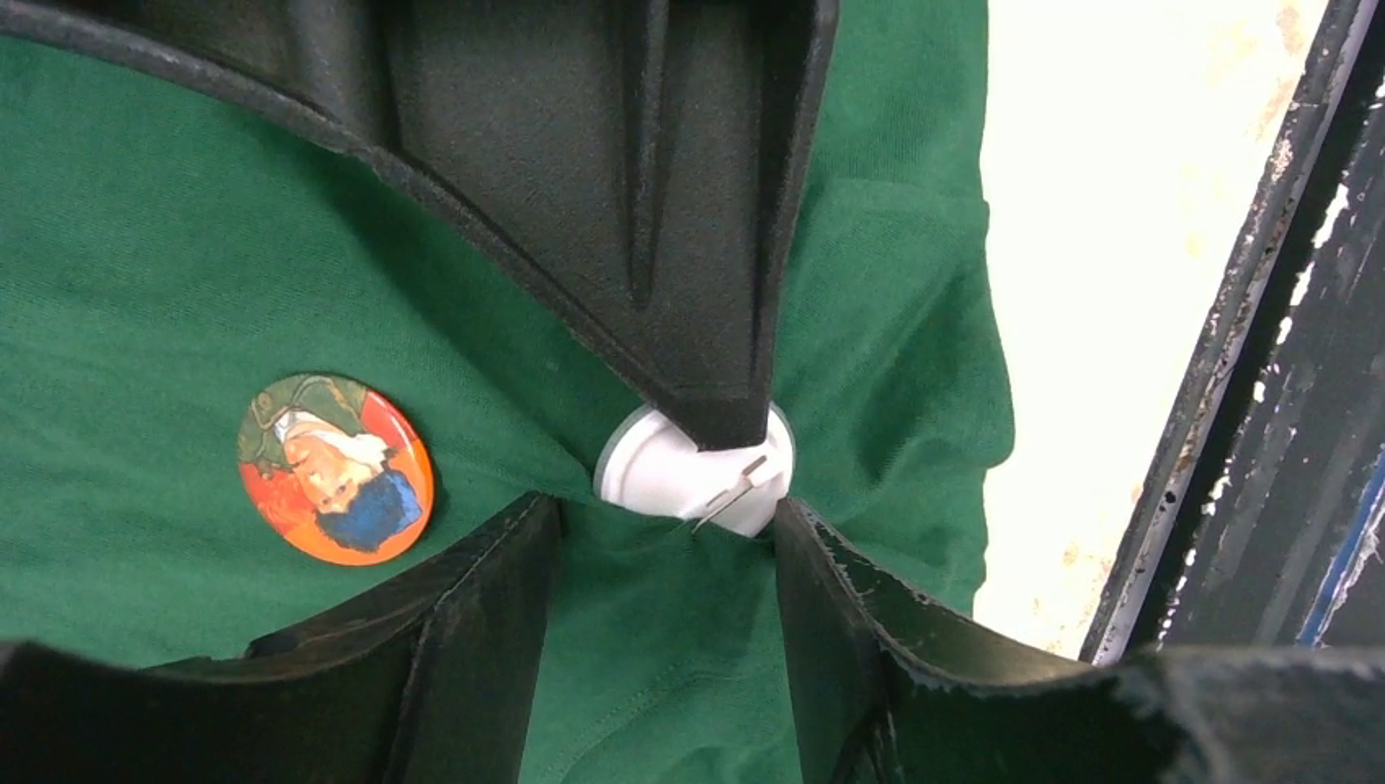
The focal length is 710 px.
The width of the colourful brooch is 4.6 centimetres.
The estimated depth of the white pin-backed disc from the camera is 13.9 centimetres.
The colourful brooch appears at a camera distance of 15.2 centimetres.
